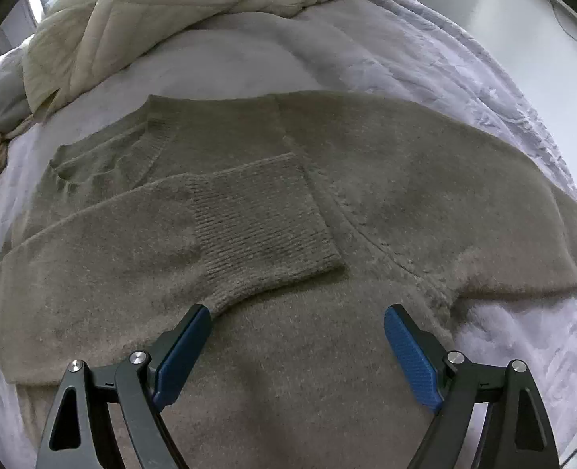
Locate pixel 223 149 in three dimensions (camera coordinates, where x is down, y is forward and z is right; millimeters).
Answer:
(-61, 165, -47)

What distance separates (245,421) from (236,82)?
0.265 metres

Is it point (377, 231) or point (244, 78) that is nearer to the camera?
point (377, 231)

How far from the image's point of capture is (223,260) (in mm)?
137

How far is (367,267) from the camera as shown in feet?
0.481

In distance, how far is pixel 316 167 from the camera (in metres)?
0.163

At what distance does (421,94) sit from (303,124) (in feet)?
0.451

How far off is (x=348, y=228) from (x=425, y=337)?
86 millimetres

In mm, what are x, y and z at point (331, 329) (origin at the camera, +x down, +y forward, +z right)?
(55, 132, 24)

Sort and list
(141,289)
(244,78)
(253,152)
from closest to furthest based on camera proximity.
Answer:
(141,289)
(253,152)
(244,78)

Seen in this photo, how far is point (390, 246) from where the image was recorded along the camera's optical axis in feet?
0.497

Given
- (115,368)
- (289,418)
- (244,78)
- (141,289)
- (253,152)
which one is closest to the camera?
(115,368)

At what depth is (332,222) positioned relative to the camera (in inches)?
5.94

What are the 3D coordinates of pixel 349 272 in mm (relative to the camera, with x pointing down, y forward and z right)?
(23, 144, 37)

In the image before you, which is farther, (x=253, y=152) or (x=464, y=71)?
(x=464, y=71)

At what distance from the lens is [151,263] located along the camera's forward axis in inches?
5.46

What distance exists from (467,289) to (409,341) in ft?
0.332

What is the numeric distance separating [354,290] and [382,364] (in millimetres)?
51

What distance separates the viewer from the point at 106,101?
196 millimetres

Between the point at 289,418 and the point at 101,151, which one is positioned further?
the point at 101,151

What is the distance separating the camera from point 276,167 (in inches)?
6.24

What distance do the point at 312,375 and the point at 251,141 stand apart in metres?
0.161

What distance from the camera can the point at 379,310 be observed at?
5.41 inches
